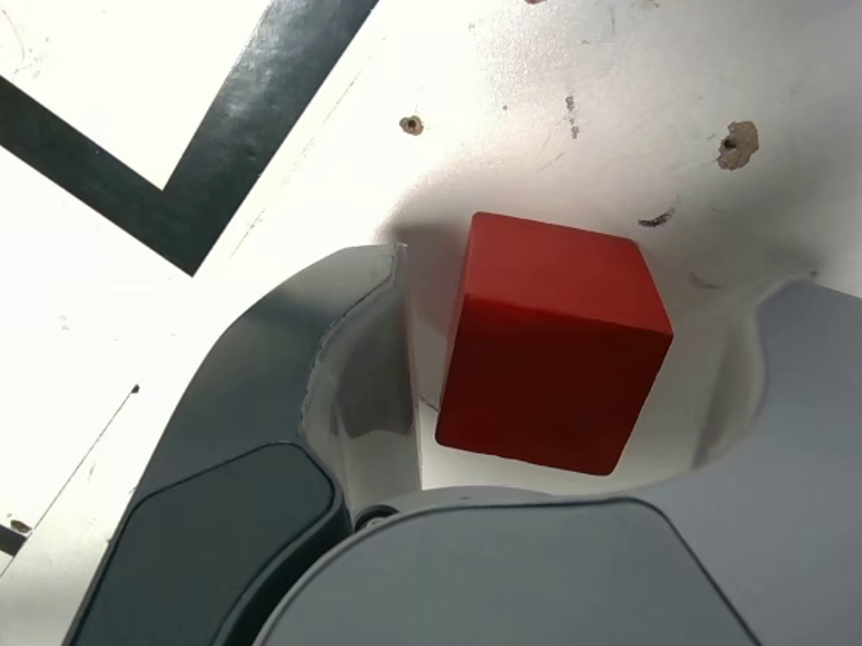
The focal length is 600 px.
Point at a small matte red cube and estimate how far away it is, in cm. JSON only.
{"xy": [551, 346], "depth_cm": 11.5}
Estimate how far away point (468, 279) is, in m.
0.119
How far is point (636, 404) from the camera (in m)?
0.119
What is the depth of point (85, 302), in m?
0.180
